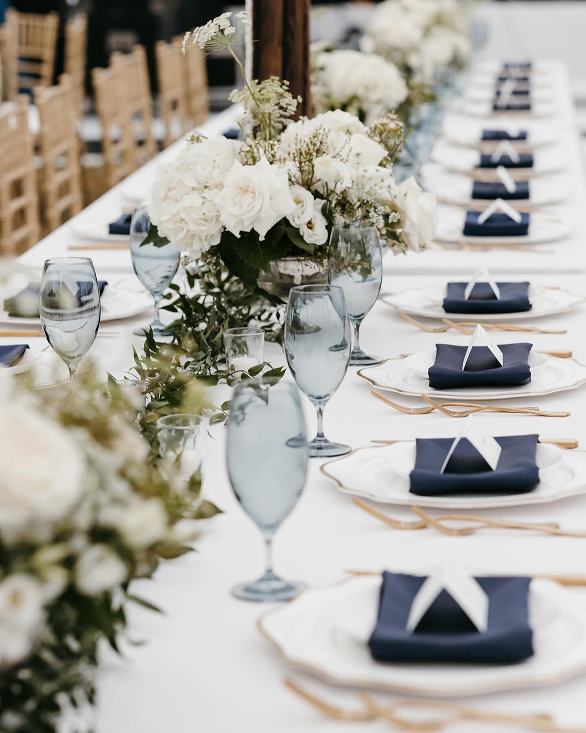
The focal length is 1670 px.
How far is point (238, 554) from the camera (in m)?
1.460
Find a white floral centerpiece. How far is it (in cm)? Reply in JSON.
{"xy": [283, 180], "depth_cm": 191.1}
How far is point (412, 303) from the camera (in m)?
2.227
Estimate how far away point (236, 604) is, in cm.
137.9
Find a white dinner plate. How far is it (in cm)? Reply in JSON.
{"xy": [464, 189], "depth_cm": 304.0}
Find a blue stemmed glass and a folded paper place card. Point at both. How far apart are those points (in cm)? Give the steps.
Blue stemmed glass: pixel (266, 468), depth: about 133.2 cm
Folded paper place card: pixel (458, 593), depth: about 128.7 cm
Offset in the image plane: about 17.6 cm
Depth offset = 133.2 - 128.7 = 4.5 cm
Total distance = sqrt(offset in the image plane^2 + depth offset^2) = sqrt(17.6^2 + 4.5^2) = 18.2 cm
